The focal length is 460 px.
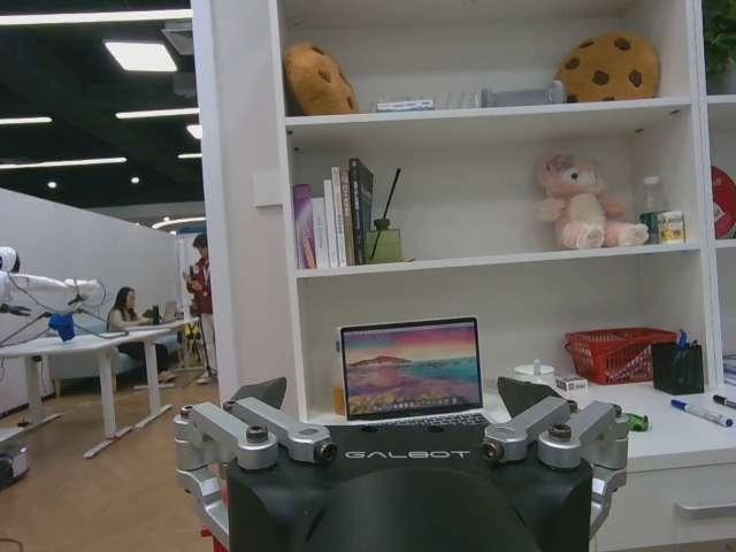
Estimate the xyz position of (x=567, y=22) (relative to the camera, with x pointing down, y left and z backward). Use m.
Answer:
(-0.748, -0.572, -1.291)

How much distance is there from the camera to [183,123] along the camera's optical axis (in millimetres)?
6226

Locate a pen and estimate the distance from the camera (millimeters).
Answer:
(702, 412), 868 millimeters

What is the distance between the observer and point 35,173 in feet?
18.029

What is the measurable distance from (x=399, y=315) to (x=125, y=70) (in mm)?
5715

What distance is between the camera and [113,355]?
15.656 ft

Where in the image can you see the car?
(635, 422)

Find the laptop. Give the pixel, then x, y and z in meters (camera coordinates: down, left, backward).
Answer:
(413,370), at (0.191, -0.096, -0.975)

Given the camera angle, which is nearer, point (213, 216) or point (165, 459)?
point (213, 216)

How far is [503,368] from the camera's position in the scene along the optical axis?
128.7 centimetres

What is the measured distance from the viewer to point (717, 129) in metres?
1.288

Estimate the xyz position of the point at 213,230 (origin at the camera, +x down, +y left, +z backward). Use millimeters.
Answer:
(-139, 418, -1218)

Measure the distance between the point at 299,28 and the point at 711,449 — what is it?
1.326 m

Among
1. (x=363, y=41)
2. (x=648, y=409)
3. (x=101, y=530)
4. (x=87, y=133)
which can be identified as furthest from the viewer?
(x=87, y=133)

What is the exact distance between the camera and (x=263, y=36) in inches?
49.58

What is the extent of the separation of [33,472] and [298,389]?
9.198 ft

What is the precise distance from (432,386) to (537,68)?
3.146 feet

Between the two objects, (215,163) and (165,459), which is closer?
(215,163)

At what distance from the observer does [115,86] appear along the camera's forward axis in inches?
224.87

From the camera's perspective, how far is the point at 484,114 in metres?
1.038
